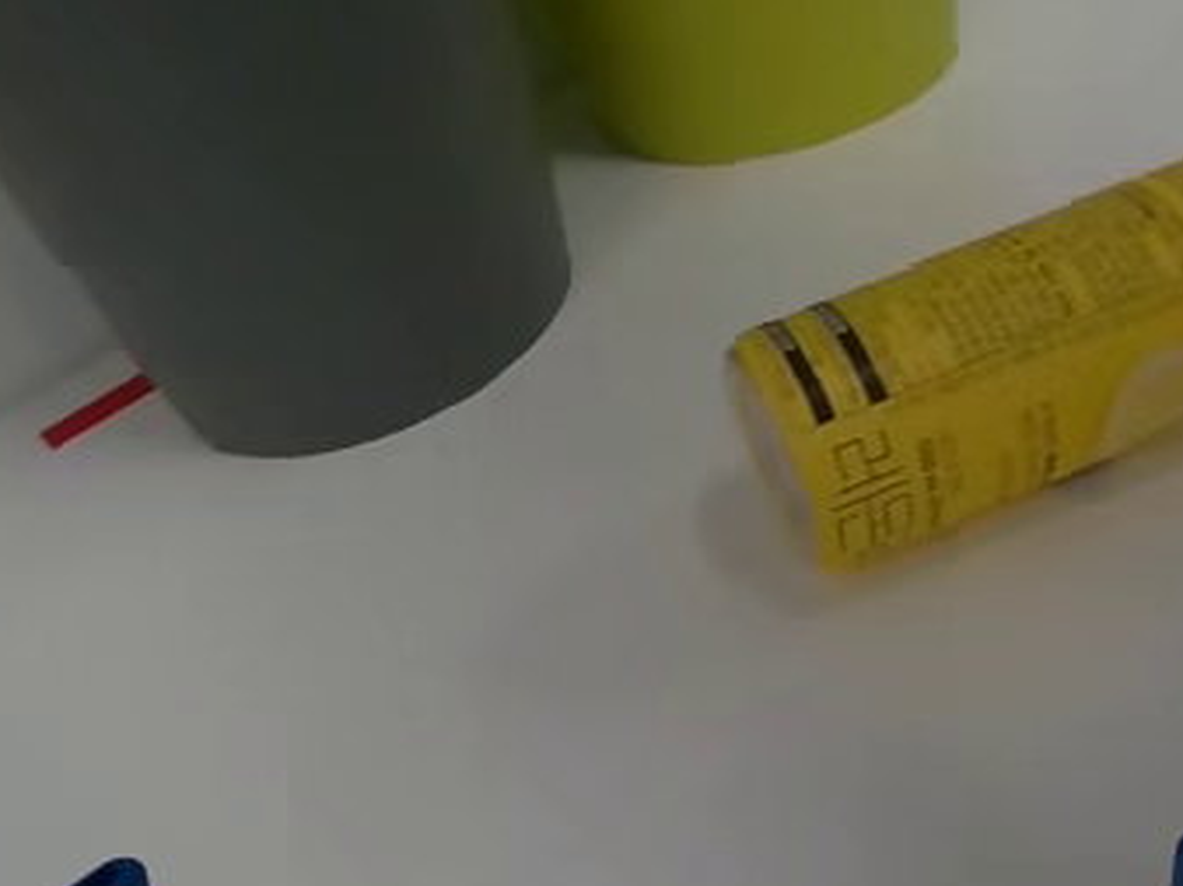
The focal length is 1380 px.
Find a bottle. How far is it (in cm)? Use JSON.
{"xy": [1086, 351], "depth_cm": 32.1}
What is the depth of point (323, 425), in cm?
45.3
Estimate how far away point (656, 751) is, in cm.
32.6
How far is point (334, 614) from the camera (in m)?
0.397
